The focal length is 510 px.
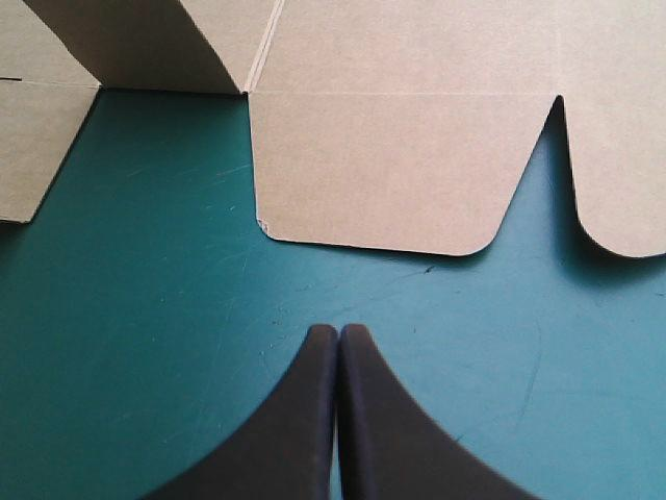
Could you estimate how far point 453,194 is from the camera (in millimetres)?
268

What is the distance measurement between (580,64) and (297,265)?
0.647ft

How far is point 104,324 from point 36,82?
0.628ft

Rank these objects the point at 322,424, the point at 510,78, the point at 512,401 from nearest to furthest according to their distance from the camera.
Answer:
the point at 322,424
the point at 512,401
the point at 510,78

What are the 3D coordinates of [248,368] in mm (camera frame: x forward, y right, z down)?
(239, -39, 66)

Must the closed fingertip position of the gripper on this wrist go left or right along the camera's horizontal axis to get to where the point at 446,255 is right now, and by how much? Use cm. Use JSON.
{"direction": "right", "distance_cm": 5.5}

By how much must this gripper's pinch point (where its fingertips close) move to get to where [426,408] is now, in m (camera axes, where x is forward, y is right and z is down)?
(0.098, 0.039, 0.046)

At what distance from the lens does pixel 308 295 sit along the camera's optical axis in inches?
9.96

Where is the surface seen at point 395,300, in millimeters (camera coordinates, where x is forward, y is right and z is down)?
(246, 31, 36)

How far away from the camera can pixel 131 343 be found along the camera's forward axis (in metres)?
0.252

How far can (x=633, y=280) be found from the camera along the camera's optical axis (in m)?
0.237

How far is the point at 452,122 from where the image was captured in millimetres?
292

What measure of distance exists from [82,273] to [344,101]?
17.5 cm

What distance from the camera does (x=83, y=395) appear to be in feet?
0.795

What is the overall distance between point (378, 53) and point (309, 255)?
14.6 centimetres

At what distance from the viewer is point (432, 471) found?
0.215 feet

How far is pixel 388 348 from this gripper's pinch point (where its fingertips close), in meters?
0.118

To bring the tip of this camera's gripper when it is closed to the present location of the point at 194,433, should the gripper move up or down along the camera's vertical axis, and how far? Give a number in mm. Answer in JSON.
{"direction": "down", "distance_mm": 59}

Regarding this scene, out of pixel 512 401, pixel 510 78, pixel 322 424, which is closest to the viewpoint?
pixel 322 424

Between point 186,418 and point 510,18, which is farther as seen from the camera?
point 510,18

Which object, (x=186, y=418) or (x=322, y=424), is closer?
(x=322, y=424)

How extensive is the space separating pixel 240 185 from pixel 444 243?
0.385 ft

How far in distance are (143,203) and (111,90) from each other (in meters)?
0.098

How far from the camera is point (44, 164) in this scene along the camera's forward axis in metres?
0.312

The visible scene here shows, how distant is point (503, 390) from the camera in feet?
0.724

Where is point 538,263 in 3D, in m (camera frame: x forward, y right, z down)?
(0.246, 0.098, 0.018)

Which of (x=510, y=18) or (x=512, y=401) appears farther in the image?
(x=510, y=18)
